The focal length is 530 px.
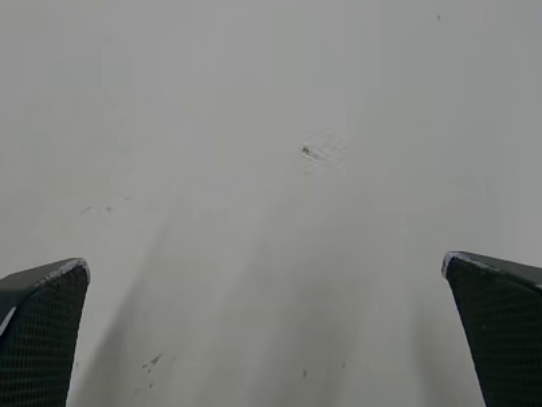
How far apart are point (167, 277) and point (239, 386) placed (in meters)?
0.030

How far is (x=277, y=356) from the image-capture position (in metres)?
0.114

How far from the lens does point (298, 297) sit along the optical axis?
12.4 centimetres

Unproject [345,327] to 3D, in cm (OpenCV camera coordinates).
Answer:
(1.7, 2.8, 12.1)

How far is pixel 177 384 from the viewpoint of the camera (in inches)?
4.19

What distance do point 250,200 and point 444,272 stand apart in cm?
5.2

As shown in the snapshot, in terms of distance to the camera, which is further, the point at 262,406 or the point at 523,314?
the point at 262,406

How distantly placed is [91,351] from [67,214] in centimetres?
3.7

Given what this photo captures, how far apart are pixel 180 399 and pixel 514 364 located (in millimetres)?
62

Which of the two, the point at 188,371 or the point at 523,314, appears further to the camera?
the point at 188,371

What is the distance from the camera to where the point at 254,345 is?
11.5 cm

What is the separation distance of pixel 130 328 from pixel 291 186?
5.8 cm

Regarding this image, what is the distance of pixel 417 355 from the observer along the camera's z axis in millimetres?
119

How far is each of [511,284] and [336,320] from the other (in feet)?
0.153

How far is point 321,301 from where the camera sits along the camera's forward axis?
12.4 centimetres

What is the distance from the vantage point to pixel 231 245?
0.426ft

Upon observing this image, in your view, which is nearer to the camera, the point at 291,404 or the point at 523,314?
the point at 523,314

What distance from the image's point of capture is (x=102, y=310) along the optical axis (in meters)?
0.114

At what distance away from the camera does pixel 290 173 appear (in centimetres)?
14.7

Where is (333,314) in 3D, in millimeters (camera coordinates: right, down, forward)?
(14, 26, 122)

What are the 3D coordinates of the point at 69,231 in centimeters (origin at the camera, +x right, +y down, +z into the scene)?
(-4.9, 0.7, 12.5)
